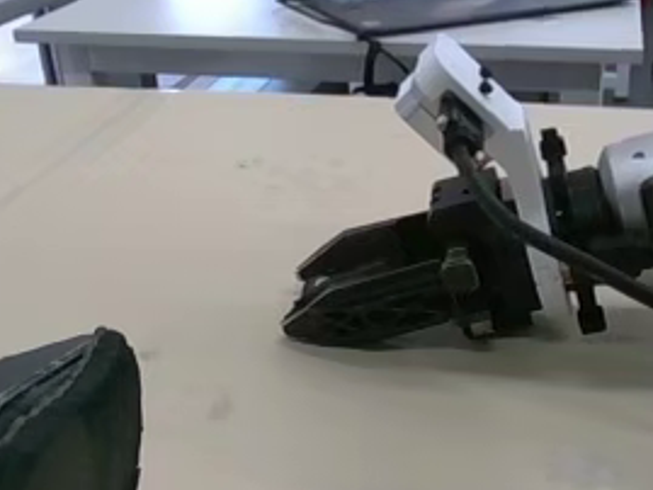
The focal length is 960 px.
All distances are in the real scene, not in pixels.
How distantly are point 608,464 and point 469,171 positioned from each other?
11.5cm

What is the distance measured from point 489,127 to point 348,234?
0.080 metres

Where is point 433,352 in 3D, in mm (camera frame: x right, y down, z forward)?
(42, 44, 378)

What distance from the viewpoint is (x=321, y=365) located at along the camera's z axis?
1.233 feet

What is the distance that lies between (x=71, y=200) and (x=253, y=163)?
0.353 feet

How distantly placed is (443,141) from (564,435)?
114mm

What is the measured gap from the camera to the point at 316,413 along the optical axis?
1.136 ft

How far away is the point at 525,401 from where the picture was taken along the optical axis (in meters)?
0.345

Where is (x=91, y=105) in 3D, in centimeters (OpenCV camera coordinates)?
(-16.8, -9.8, 70.4)

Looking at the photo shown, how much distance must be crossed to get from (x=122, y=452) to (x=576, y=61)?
916 millimetres

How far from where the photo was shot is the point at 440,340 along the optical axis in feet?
1.265

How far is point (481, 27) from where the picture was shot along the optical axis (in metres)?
1.017

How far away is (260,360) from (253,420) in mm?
39

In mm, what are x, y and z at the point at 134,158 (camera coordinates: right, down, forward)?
(-117, -51, 600)

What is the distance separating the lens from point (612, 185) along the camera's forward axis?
1.171 ft

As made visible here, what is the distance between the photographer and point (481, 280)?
0.365 meters

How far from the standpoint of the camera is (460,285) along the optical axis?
1.189 feet

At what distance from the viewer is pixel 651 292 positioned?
13.06 inches
